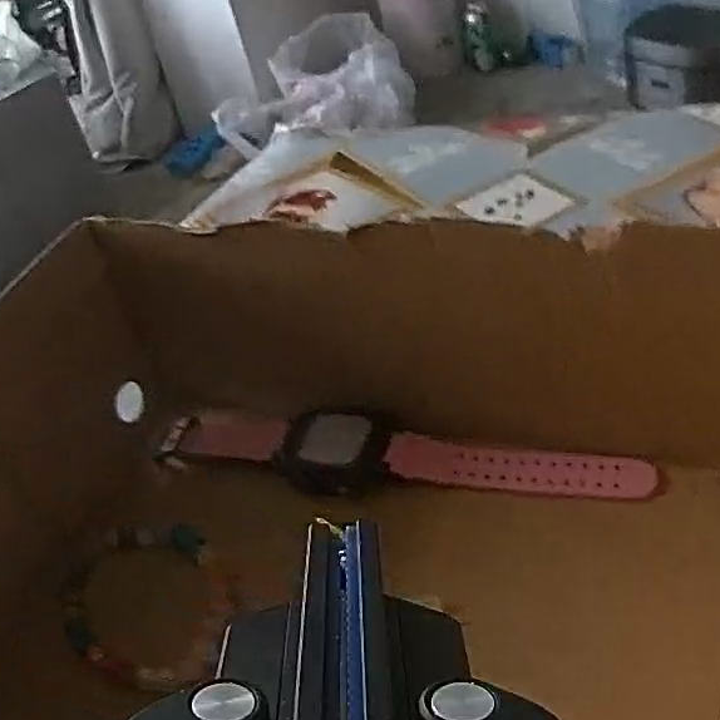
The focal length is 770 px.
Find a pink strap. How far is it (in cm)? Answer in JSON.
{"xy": [419, 458], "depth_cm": 32.0}
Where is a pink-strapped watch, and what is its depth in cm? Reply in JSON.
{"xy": [329, 452], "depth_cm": 32.3}
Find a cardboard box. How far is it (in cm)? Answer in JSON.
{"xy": [656, 622], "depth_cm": 24.4}
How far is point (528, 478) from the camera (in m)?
0.30
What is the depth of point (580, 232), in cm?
24.6
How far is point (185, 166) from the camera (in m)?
1.74
